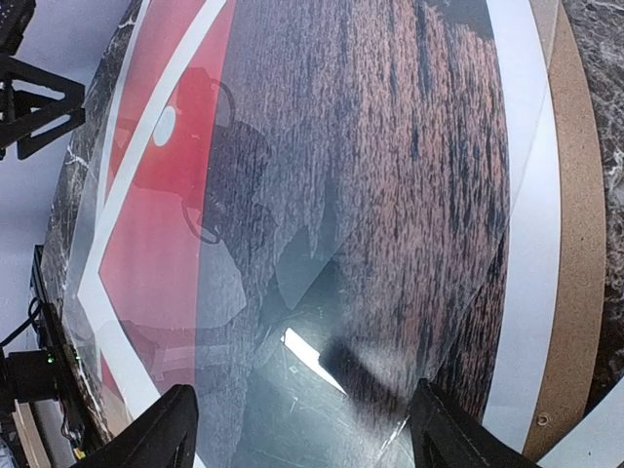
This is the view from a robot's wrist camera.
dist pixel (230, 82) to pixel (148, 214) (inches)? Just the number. 3.7
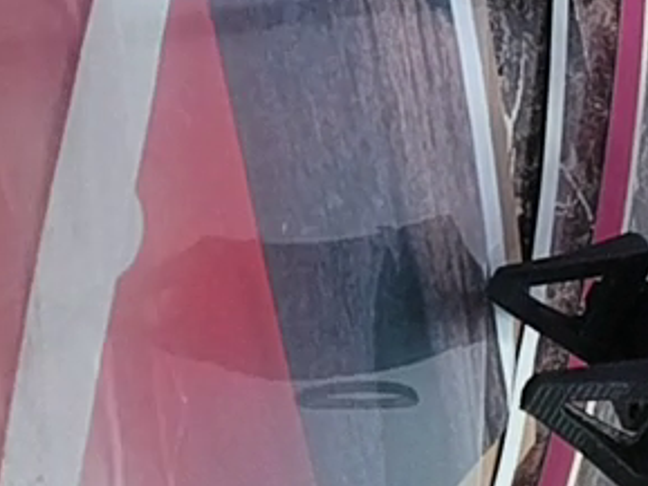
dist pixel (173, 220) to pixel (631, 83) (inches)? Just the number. 15.1
